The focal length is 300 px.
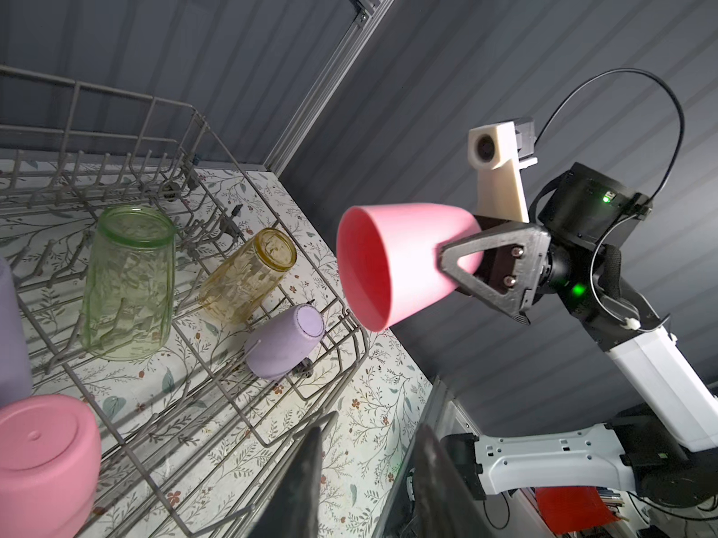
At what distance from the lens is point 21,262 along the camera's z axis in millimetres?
365

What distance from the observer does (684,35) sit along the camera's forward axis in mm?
477

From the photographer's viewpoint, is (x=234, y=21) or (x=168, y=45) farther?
(x=234, y=21)

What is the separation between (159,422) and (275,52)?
0.633 meters

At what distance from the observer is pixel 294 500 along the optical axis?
0.066 metres

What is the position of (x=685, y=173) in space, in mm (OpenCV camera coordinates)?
(576, -158, 512)

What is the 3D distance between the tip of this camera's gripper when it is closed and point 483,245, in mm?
151

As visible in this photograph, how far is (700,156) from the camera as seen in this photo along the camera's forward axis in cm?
49.9

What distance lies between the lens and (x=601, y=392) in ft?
2.131

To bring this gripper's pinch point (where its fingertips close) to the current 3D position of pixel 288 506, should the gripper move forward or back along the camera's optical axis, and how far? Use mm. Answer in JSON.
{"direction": "back", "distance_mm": 31}

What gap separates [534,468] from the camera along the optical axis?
42.6cm

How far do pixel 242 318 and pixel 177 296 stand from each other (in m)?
0.105

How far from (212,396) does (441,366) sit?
0.584 m

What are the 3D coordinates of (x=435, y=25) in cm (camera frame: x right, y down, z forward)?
(16.5, -48.7, 63.6)

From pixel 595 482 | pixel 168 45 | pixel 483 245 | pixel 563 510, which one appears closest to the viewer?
pixel 483 245

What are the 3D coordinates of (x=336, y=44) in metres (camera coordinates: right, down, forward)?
(-0.052, -0.493, 0.708)

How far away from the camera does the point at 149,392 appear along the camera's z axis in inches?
14.67

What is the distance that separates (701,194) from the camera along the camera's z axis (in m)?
0.508

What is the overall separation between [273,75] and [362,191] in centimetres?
31.2

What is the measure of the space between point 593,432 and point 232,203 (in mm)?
748

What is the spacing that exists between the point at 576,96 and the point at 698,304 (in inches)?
16.94

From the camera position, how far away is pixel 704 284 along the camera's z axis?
53.3 cm

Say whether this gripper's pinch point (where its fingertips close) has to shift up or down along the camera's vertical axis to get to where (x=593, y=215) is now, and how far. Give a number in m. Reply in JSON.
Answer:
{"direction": "up", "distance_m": 0.094}

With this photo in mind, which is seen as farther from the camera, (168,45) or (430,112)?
(430,112)

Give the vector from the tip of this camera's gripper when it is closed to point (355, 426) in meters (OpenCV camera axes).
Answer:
(-0.009, 0.217, 0.452)

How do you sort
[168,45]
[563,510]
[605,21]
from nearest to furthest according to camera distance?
1. [168,45]
2. [605,21]
3. [563,510]

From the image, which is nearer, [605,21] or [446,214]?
[446,214]
